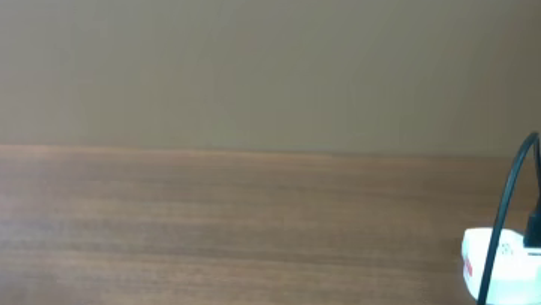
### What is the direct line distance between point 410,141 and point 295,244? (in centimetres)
Estimated: 26 cm.

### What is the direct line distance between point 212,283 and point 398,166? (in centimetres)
Estimated: 30 cm.

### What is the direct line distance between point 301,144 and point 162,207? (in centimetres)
Estimated: 21 cm.

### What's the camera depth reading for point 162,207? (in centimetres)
Approximately 53 cm.

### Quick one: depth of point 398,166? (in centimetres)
60 cm, roughly.

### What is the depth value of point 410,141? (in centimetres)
Close to 63 cm.

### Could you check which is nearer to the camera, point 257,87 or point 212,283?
Point 212,283.

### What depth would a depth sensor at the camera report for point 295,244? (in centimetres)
46 cm from the camera.

